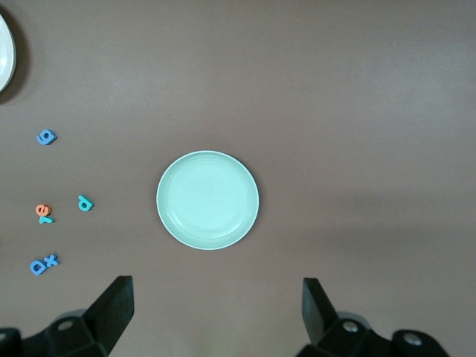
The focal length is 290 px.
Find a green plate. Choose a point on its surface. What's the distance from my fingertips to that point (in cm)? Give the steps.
Where the fingertips would meet: at (220, 284), depth ≈ 16.4 cm
Green plate: at (207, 191), depth ≈ 57.6 cm
Forward = object depth - fingertip depth = 57.6 - 16.4 = 41.2 cm
Right of the fingertips ≈ -5.4 cm
Down from the fingertips ≈ -3.6 cm
Straight-line distance = √(forward² + right² + down²) = √(41.2² + (-5.4)² + (-3.6)²) = 41.7 cm
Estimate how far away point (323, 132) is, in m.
0.552
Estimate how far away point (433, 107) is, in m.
0.537
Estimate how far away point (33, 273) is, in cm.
62.0
